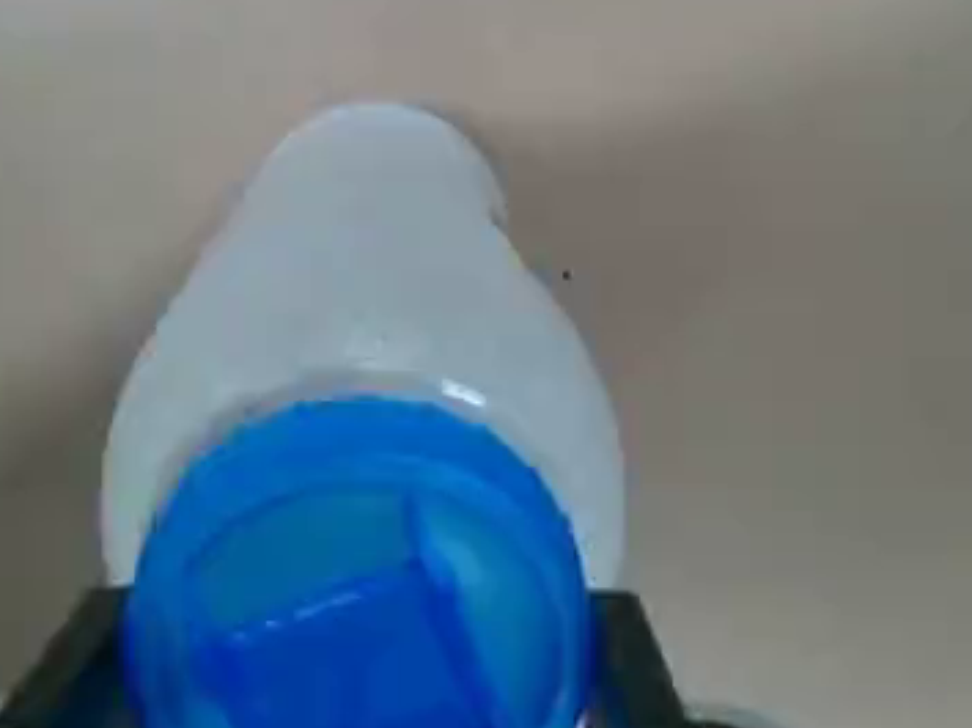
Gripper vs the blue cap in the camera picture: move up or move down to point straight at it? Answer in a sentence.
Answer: Going by the hand-eye camera, the hand must shift toward the blue cap up.
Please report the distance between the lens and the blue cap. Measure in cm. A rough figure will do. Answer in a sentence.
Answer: Measured from the camera, the blue cap is 13 cm away.
